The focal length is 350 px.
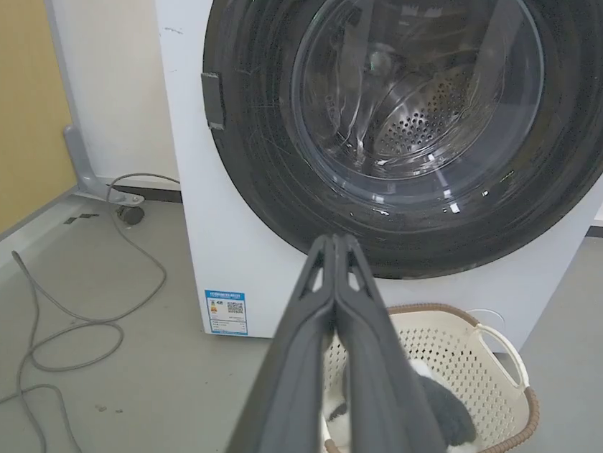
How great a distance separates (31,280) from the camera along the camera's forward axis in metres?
0.861

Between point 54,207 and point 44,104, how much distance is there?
0.299 m

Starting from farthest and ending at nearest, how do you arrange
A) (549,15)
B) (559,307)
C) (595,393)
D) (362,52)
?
(559,307)
(595,393)
(362,52)
(549,15)

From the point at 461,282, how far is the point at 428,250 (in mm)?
116

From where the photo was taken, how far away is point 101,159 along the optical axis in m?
1.124

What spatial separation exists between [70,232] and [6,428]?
57.2cm

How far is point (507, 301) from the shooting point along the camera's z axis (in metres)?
0.568

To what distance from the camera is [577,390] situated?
601 mm

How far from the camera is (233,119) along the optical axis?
0.425 metres

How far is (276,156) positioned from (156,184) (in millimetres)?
799

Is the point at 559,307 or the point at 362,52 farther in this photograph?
the point at 559,307

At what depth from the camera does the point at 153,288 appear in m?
0.842

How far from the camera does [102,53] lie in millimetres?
960

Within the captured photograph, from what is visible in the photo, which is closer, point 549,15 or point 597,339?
point 549,15

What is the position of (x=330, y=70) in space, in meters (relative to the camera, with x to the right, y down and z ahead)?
(0.037, -0.201, 0.451)

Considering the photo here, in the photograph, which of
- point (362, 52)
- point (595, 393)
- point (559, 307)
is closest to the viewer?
point (362, 52)

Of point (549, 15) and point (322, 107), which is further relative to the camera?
point (322, 107)

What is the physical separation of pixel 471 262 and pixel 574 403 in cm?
38.5

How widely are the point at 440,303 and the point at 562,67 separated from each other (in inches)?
15.40

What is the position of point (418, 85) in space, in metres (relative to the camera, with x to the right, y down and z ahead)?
(0.157, -0.191, 0.458)

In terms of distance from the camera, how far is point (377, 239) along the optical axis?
0.502 metres

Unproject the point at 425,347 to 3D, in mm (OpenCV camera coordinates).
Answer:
(217, 215, 600)

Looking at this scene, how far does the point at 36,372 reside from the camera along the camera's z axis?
2.160 ft
